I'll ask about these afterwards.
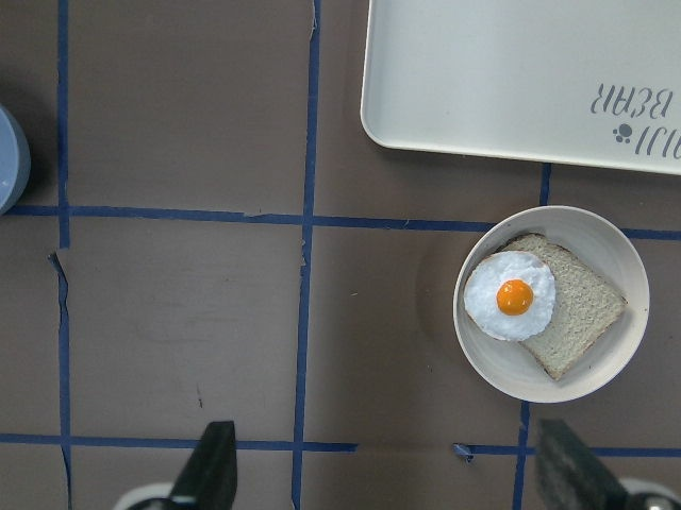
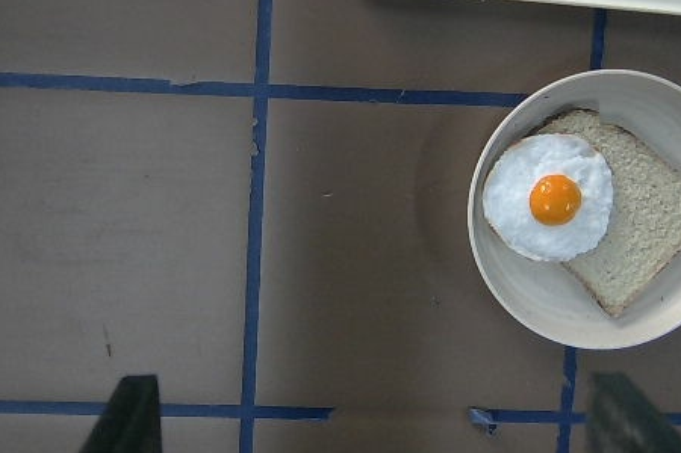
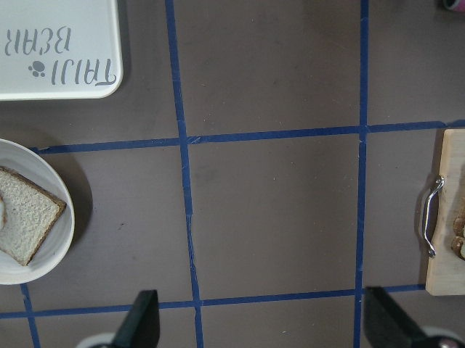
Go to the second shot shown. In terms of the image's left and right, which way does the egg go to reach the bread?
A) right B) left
A
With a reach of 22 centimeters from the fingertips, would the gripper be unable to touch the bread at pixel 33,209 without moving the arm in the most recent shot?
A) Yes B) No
A
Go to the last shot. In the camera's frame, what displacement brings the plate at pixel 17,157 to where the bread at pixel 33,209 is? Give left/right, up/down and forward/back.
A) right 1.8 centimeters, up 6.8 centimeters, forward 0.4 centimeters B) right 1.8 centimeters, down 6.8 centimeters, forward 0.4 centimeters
B
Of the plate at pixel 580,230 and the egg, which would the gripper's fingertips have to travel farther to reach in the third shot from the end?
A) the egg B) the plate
B
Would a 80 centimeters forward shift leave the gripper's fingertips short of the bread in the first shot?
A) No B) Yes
A
